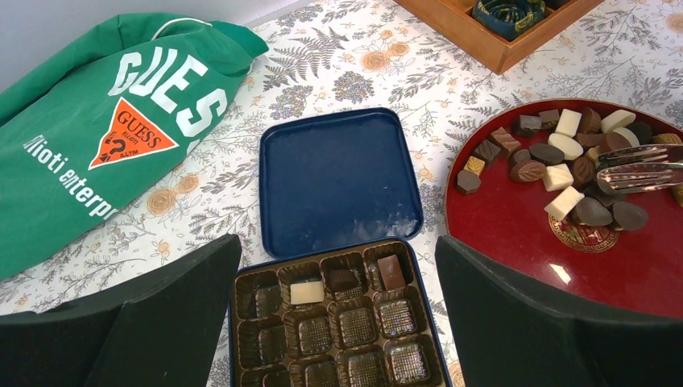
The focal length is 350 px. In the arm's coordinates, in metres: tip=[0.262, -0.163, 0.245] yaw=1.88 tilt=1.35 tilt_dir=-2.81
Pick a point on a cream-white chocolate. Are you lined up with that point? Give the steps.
Cream-white chocolate: at (568, 199)
Where the gripper would land if lowered vertically: (366, 318)
Offset right in the image: about 0.221 m
Offset up in the image: about 0.116 m
Image right, in the arm's axes = (cos(yaw), sin(yaw)) = (cos(1.88), sin(1.88)) = (-0.304, 0.953)
Image up, in the arm's axes = (-sin(yaw), cos(yaw)) = (-0.953, -0.304)
Move = offset right * image right + offset up * image up = 0.221 * (-0.304, 0.953) + 0.116 * (-0.953, -0.304) = (-0.178, 0.175) m
New position = tip + move = (0.262, -0.163) + (-0.178, 0.175) = (0.084, 0.012) m
Distance to move = sqrt((-0.178)^2 + 0.175^2) = 0.250 m
Lined up (within 0.02 m)? 0.250 >= 0.02, so no
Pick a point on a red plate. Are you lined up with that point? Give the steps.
Red plate: at (618, 268)
Where the gripper would land if lowered vertically: (366, 318)
Offset right in the image: about 0.257 m
Offset up in the image: about 0.046 m
Image right, in the arm's axes = (cos(yaw), sin(yaw)) = (cos(1.88), sin(1.88)) = (-0.304, 0.953)
Image up, in the arm's axes = (-sin(yaw), cos(yaw)) = (-0.953, -0.304)
Move = offset right * image right + offset up * image up = 0.257 * (-0.304, 0.953) + 0.046 * (-0.953, -0.304) = (-0.122, 0.231) m
New position = tip + move = (0.262, -0.163) + (-0.122, 0.231) = (0.140, 0.068) m
Distance to move = sqrt((-0.122)^2 + 0.231^2) = 0.261 m
Lined up (within 0.02 m)? 0.261 >= 0.02, so no
